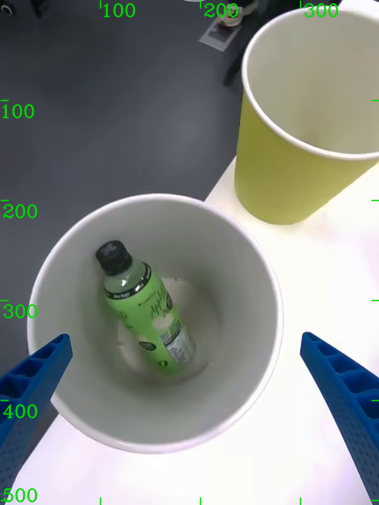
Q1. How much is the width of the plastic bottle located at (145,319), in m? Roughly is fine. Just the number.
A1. 0.06

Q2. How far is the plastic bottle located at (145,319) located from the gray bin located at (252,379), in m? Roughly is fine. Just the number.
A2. 0.13

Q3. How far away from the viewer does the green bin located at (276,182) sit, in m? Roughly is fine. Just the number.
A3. 0.39

